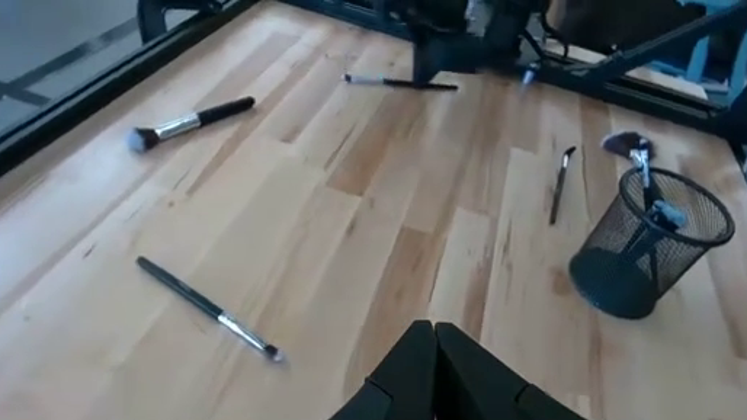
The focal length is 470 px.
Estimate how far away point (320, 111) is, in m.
0.533
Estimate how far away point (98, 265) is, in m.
0.340
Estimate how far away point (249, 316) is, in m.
0.335
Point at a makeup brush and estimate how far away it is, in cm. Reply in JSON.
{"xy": [143, 138], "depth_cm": 42.3}
